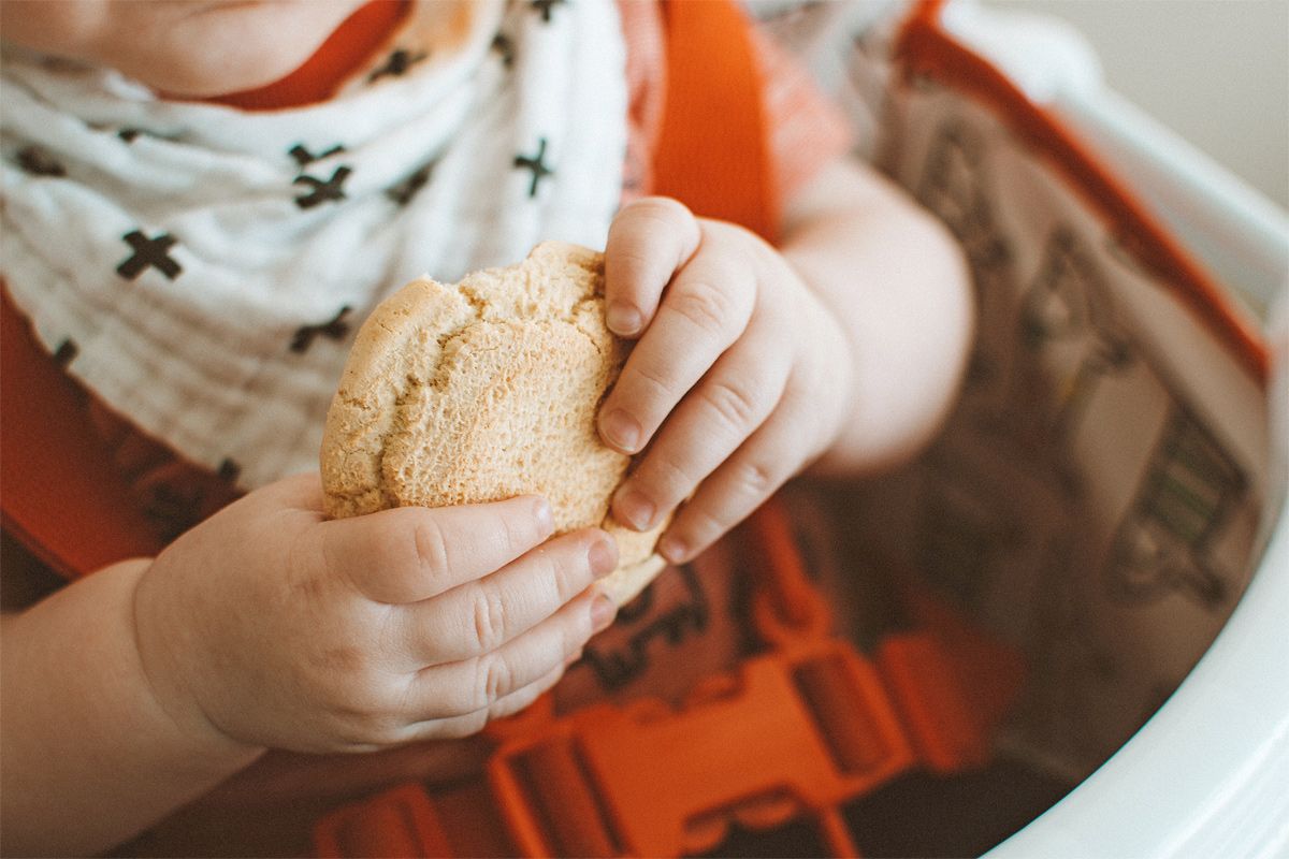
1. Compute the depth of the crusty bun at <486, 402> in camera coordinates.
241 millimeters
